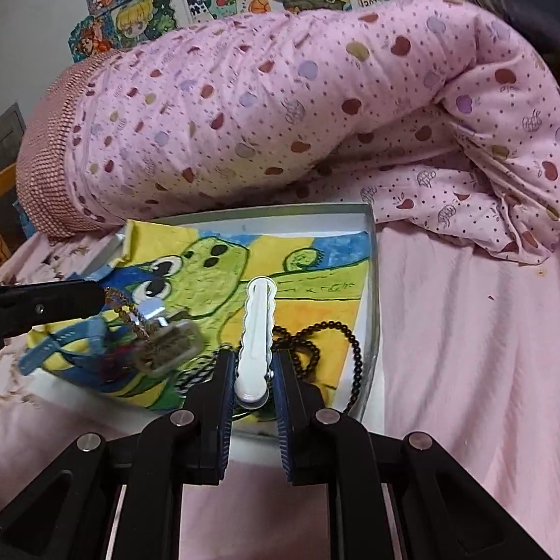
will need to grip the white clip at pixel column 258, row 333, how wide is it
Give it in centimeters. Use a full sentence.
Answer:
The width of the white clip at pixel column 258, row 333 is 1.4 centimeters.
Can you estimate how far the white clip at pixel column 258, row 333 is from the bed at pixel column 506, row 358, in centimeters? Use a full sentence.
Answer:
distance from the bed at pixel column 506, row 358 to the white clip at pixel column 258, row 333 is roughly 18.4 centimeters
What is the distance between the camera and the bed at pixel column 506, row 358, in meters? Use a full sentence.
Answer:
Relative to the camera, the bed at pixel column 506, row 358 sits at a depth of 0.157 meters.
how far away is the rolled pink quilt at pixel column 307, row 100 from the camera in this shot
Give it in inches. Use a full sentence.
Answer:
The rolled pink quilt at pixel column 307, row 100 appears at a camera distance of 9.2 inches.
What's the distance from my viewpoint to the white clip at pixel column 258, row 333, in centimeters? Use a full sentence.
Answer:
Along the camera's viewing axis, the white clip at pixel column 258, row 333 is 13.2 centimeters out.
